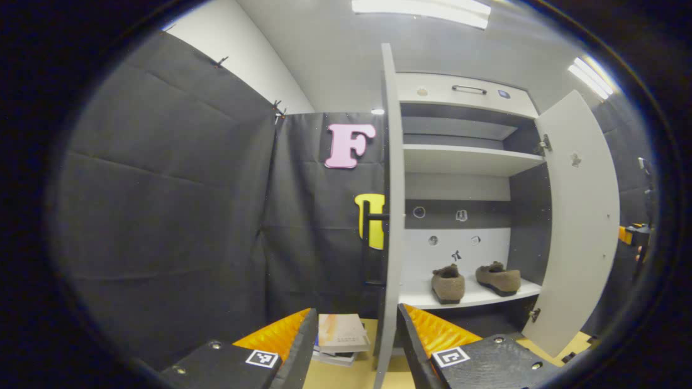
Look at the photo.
Does the lowest white shelf @ (473, 296) lie farther from the camera than the spot at (247, 125)?
No

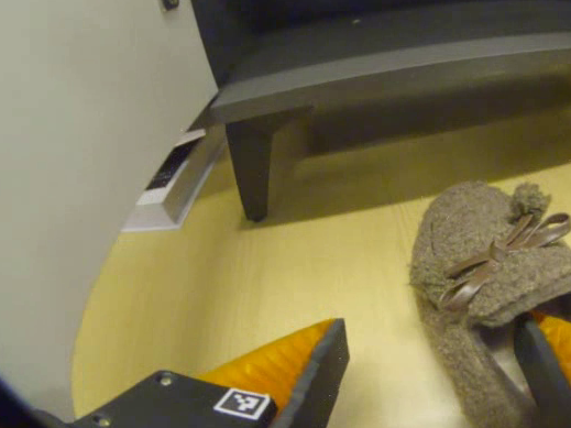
Does the spot at (154, 10) lie farther from the camera than the dark bottom shelf @ (438, 44)?
No

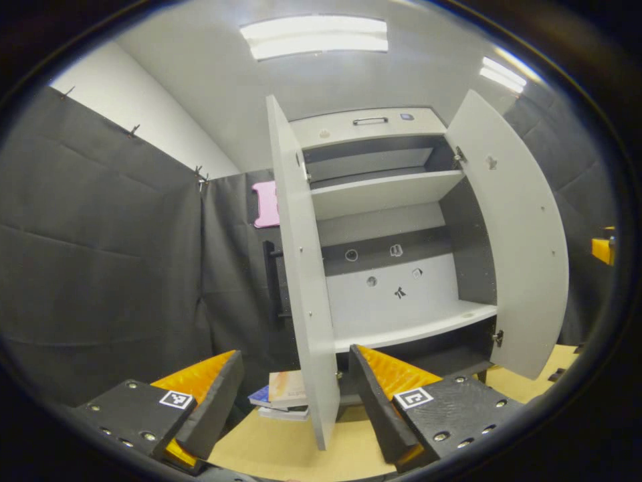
Does the spot at (351, 140) lie farther from the camera than the shoe cabinet @ (391, 201)?
No

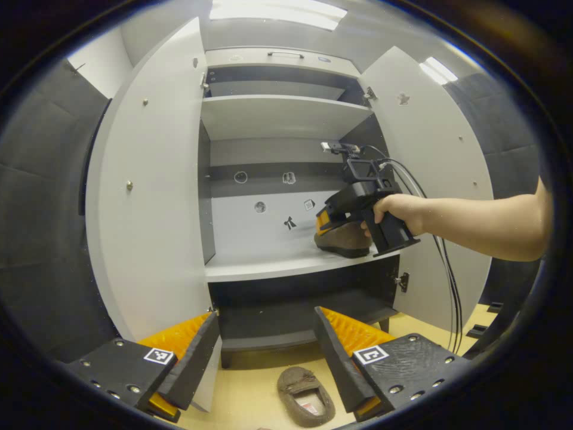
Does the spot at (162, 260) lie farther from the camera than the spot at (226, 194)?
No

